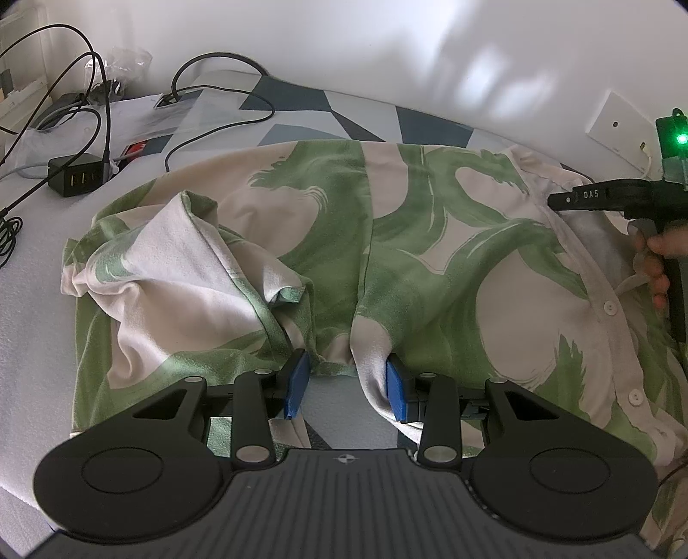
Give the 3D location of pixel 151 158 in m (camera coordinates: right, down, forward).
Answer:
(-0.197, -0.127, 0.267)

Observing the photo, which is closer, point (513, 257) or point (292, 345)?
point (292, 345)

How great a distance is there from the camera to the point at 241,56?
0.340 m

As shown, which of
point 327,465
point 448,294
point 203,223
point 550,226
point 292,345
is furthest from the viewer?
point 550,226

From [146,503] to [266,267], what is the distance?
121 mm

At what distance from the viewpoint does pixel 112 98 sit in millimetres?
329

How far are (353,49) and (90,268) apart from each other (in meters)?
0.383

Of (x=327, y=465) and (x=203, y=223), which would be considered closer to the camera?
(x=327, y=465)

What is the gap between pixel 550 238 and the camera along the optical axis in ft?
0.830

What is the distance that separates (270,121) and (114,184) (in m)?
0.181

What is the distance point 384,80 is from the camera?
1.198 feet

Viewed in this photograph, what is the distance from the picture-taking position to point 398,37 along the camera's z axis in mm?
313

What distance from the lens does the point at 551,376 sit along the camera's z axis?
17.3 cm

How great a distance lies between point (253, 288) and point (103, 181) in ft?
0.807

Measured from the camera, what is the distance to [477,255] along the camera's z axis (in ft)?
0.693

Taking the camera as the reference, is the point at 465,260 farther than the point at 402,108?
No

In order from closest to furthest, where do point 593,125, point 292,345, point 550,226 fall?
point 292,345 → point 550,226 → point 593,125

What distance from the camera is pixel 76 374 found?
133mm

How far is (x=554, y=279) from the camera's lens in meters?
0.225

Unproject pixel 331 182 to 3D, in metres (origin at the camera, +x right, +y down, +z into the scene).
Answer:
(-0.010, -0.079, 0.245)

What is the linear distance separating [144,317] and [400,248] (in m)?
0.163

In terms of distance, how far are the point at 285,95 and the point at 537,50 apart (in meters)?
0.349

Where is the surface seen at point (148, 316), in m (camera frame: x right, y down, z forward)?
(-0.100, 0.017, 0.142)
